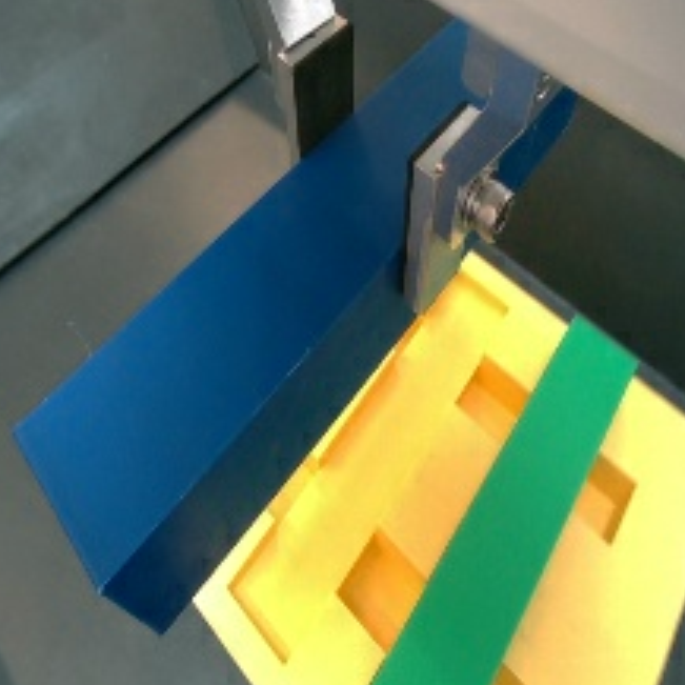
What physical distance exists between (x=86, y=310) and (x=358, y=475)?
0.781 feet

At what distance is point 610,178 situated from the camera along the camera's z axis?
0.307m

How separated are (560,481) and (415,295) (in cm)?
13.3

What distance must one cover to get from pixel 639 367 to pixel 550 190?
0.375 feet

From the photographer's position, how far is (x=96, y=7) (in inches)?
16.31

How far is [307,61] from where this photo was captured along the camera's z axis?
13.8 cm

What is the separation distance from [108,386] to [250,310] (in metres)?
0.037

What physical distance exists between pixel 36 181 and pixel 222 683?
0.325 metres

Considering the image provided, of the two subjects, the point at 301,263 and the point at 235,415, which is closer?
the point at 235,415

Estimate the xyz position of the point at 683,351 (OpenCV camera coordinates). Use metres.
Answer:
(0.228, 0.005, 0.326)

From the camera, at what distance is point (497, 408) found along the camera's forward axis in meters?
0.305

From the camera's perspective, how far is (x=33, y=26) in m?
0.391

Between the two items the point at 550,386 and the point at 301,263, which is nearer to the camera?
the point at 301,263

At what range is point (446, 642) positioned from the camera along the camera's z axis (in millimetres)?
201

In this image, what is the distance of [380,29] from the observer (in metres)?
0.408

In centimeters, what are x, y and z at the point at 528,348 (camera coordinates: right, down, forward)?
(11.2, 0.3, 29.4)

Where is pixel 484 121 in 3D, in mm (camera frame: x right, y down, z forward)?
(36, -41, 122)

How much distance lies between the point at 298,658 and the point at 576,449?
0.491ft

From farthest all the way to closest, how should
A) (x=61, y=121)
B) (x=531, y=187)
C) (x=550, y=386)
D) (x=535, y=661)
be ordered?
(x=61, y=121) → (x=531, y=187) → (x=550, y=386) → (x=535, y=661)

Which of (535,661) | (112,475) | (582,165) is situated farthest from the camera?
(582,165)

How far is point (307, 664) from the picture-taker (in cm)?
22.3

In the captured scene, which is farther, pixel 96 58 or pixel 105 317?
pixel 96 58

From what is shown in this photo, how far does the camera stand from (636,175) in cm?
29.5
